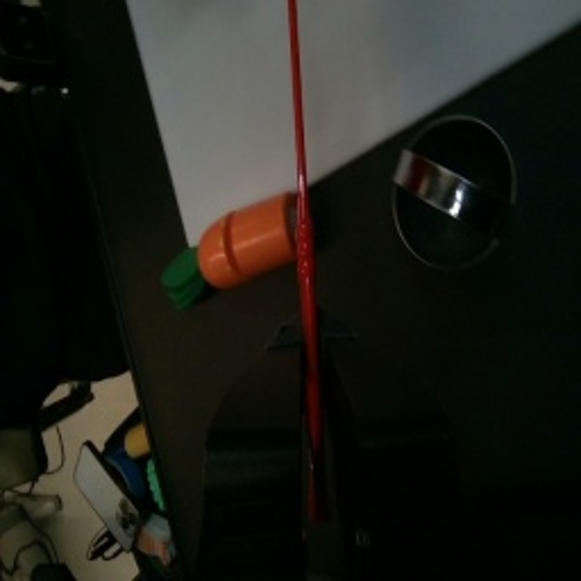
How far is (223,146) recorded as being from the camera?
0.853 ft

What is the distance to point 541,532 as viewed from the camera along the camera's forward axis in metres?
0.20

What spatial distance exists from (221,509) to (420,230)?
0.455 ft

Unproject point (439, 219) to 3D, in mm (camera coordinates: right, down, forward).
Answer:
(71, -26, 172)

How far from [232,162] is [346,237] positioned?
95 mm

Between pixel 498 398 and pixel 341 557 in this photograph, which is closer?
pixel 498 398

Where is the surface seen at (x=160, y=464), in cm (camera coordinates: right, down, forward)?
(-12.5, 12.1, 33.1)

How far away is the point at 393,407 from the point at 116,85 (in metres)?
0.32

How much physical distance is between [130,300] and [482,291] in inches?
11.25

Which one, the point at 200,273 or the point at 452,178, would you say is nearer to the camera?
the point at 452,178

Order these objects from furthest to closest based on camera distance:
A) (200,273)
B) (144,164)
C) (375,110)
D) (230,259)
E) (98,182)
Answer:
(98,182)
(144,164)
(200,273)
(230,259)
(375,110)

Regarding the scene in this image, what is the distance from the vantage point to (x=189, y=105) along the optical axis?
27.0 centimetres

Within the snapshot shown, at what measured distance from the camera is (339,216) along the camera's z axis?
0.740 feet

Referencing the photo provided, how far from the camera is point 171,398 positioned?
0.32 meters

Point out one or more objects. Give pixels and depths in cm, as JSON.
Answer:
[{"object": "toy carrot", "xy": [239, 246], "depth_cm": 22.6}, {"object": "metal cutter", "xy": [450, 194], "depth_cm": 13.4}]

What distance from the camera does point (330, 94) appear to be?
220mm

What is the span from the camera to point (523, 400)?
0.19 metres

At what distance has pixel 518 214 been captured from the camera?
0.18 meters
